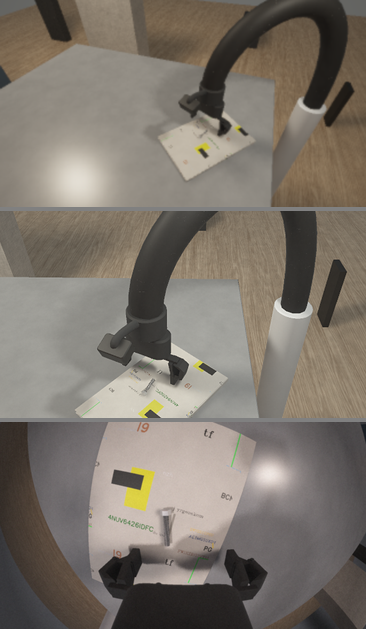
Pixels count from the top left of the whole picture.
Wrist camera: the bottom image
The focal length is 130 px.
Q1. From this vantage point, how far off is the book @ (x=172, y=480)?
A1. Depth: 12.4 cm.

Q2. From this vantage point, how far off is the point at (x=246, y=488)?
A2. Depth: 13.6 cm.

Q3. From this vantage point, how far off is the bolt @ (x=166, y=525)?
A3. Depth: 13.2 cm.

Q4. From this vantage point, how far off is the point at (x=324, y=565)?
A4. Depth: 19.0 cm.

Q5. From this vantage point, how far off is the point at (x=37, y=515)?
A5. Depth: 95.1 cm.

Q6. From this vantage point, how far off is the point at (x=318, y=472)?
A6. Depth: 12.3 cm.

Q7. What's the length of the vector from the bolt @ (x=166, y=525) to the point at (x=310, y=482)?
A7. My estimate is 22.4 cm.

